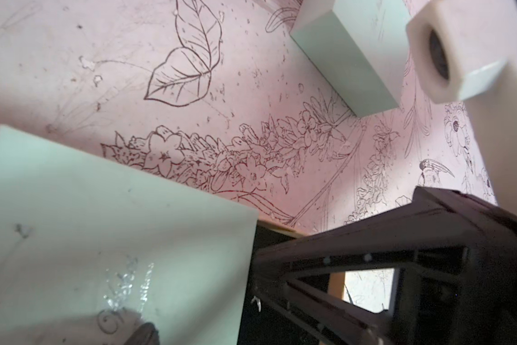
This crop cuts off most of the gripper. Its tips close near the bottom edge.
### How far must you still advance to be level with the pale green box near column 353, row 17?
15.8 centimetres

### My camera shows the pale green box; should I move up or down in this frame to point straight at it?
up

### Left or right of the gripper: the pale green box?
right

